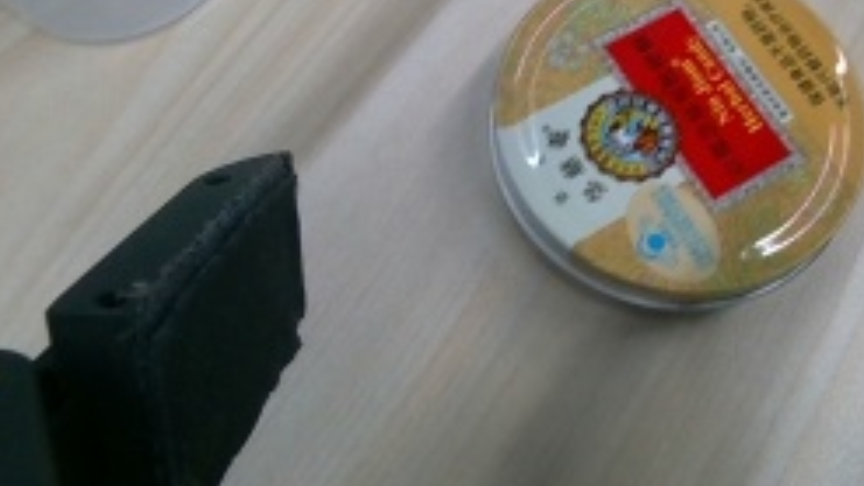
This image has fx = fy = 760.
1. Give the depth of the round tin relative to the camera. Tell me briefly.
The round tin sits about 6 inches away.
